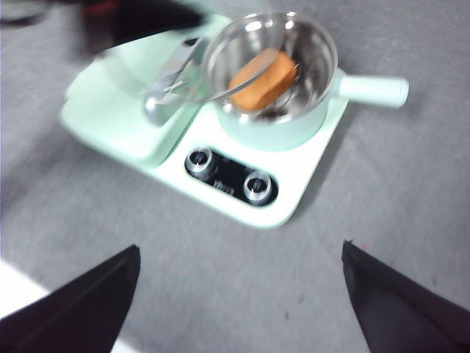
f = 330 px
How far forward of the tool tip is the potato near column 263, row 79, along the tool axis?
28.8 centimetres
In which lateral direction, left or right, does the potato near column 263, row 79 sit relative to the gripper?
right
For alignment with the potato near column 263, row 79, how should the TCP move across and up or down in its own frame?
2.5 centimetres right, then 3.7 centimetres up
